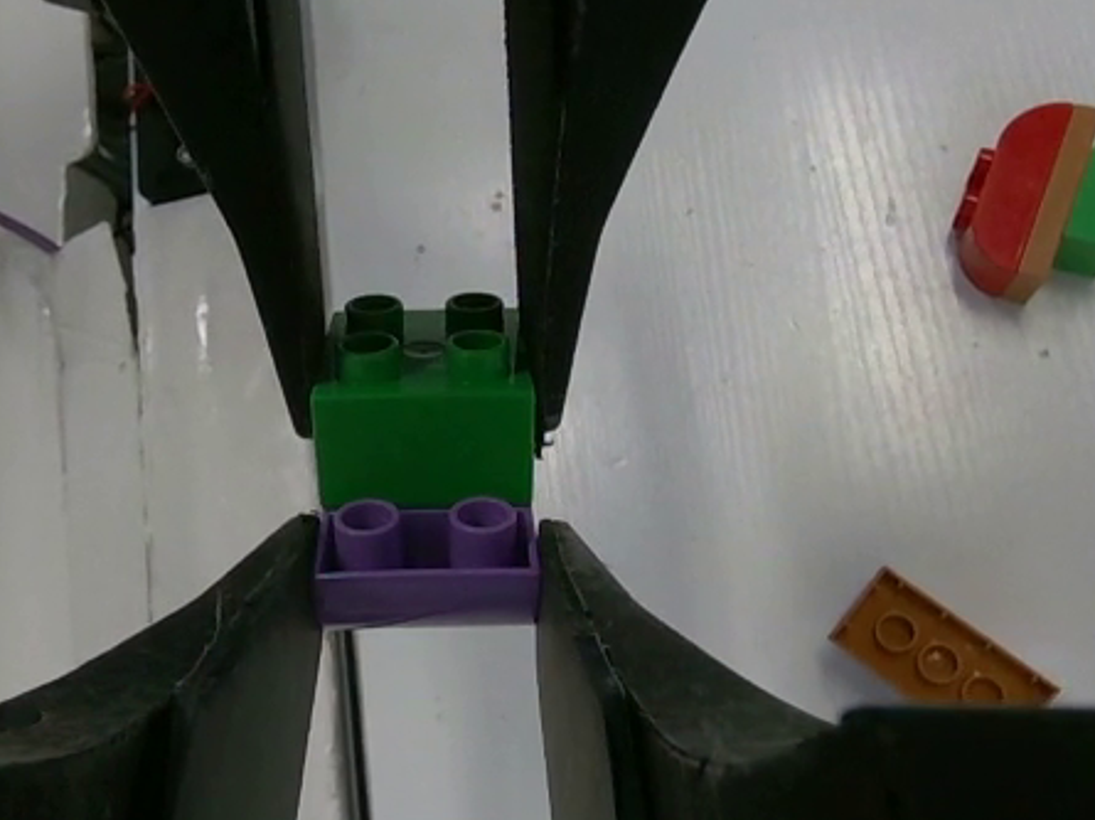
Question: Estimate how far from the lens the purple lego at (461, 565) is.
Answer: 13.7 cm

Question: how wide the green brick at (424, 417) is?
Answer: 3.1 cm

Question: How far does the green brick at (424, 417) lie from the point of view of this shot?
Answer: 13.8 cm

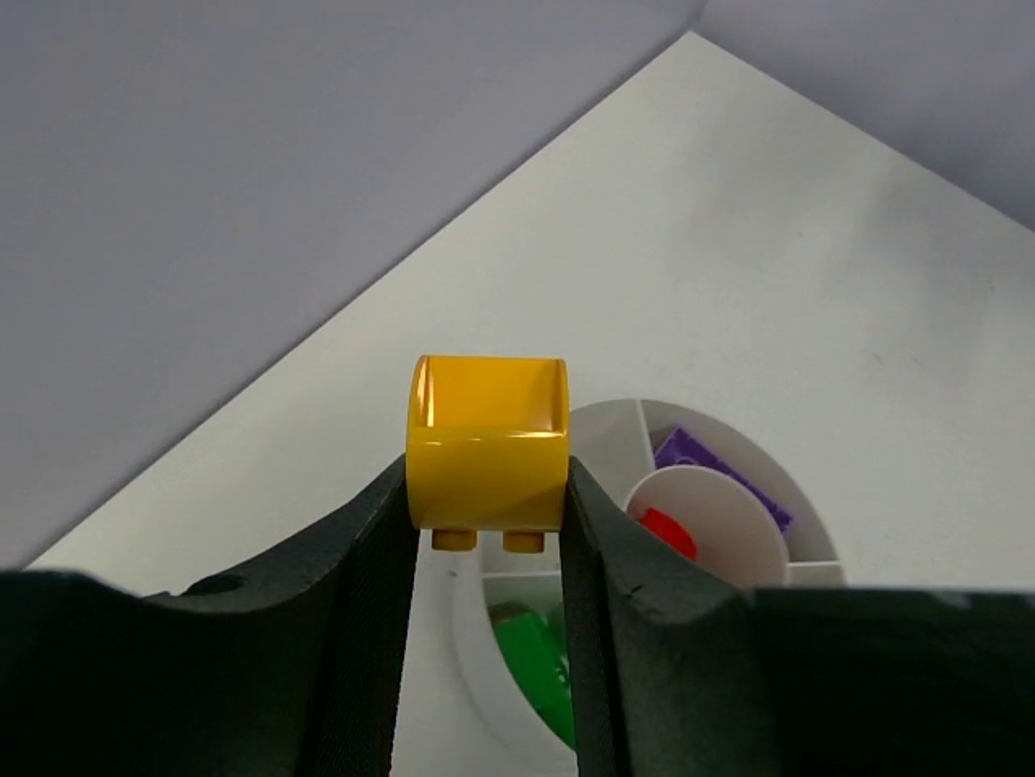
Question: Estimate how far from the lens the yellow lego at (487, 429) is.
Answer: 12.3 cm

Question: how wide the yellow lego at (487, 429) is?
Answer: 3.2 cm

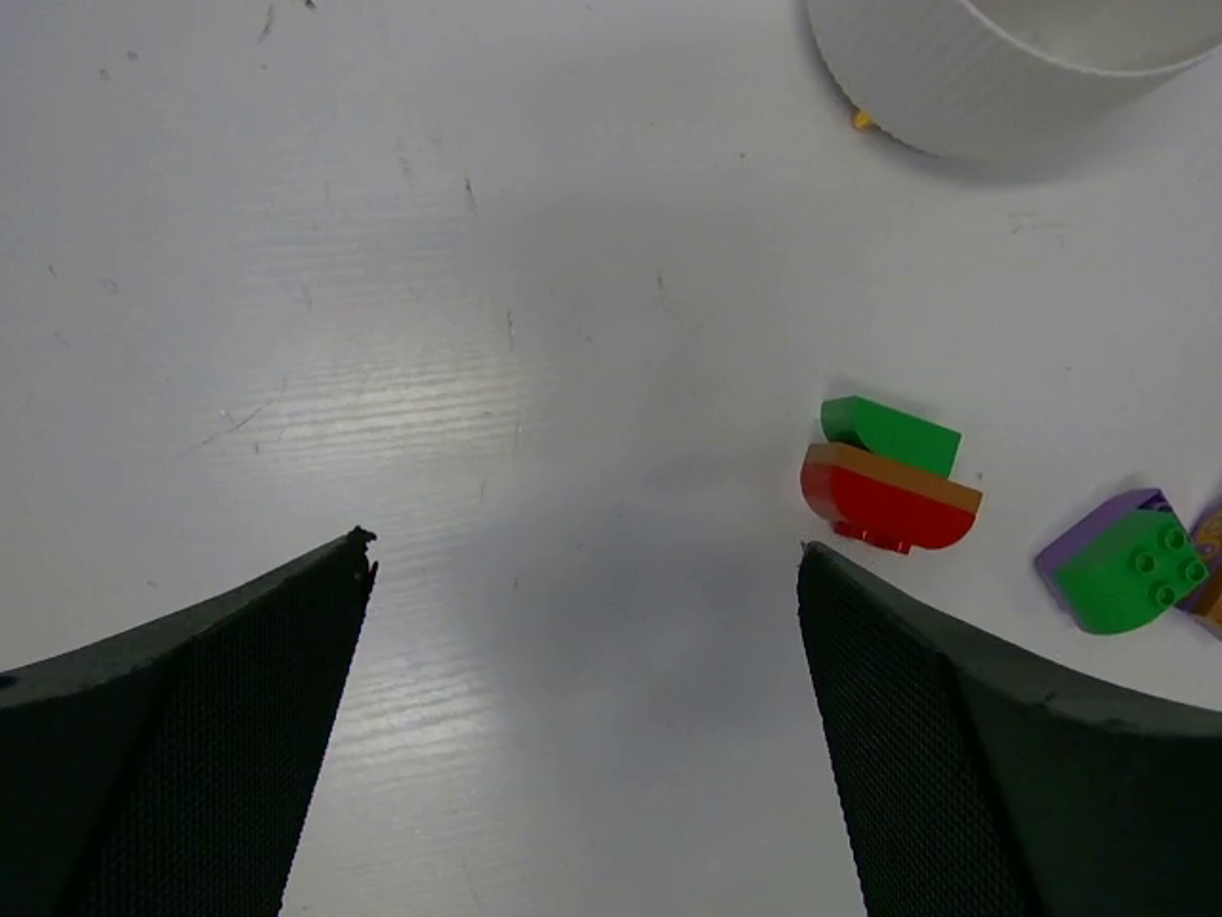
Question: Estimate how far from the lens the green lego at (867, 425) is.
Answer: 29.1 cm

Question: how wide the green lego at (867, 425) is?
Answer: 1.9 cm

